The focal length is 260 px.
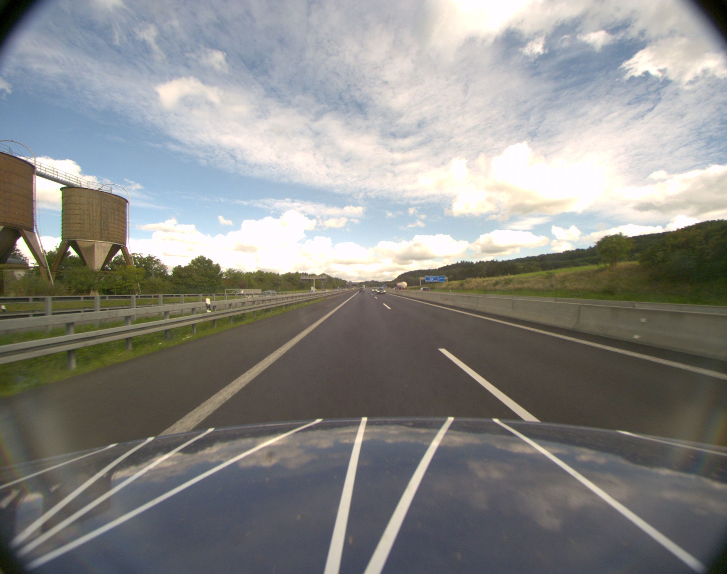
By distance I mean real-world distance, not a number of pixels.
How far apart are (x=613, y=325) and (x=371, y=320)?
28.7ft

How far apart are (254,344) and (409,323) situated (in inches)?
252

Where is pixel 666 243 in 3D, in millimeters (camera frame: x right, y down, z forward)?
(26090, -4041, 22086)

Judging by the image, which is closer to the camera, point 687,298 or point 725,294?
point 725,294

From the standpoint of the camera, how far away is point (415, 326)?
1023 centimetres

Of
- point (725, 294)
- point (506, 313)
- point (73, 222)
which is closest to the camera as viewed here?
point (506, 313)

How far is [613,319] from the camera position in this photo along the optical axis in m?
6.75

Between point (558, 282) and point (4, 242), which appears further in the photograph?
point (558, 282)

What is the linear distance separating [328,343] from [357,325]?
3.62 metres

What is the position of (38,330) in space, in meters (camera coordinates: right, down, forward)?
(-6.25, 0.78, 4.89)

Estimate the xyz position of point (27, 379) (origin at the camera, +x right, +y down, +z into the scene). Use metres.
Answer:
(-6.70, 1.77, 5.07)

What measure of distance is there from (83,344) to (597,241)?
149 ft

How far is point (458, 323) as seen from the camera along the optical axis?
10.8 meters

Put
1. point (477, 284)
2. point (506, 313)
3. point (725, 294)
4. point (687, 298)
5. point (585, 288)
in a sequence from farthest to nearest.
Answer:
point (477, 284)
point (585, 288)
point (687, 298)
point (725, 294)
point (506, 313)

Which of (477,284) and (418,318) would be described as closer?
(418,318)

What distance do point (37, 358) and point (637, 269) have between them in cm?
4241

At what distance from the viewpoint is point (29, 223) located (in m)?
26.9

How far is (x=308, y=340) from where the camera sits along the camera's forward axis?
825 centimetres

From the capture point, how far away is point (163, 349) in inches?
307

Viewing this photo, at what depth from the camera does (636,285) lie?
2517 centimetres

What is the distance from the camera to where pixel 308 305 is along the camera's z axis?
25.4 metres

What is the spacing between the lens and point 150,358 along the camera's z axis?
22.5 ft

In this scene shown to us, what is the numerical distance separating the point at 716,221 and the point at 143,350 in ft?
132
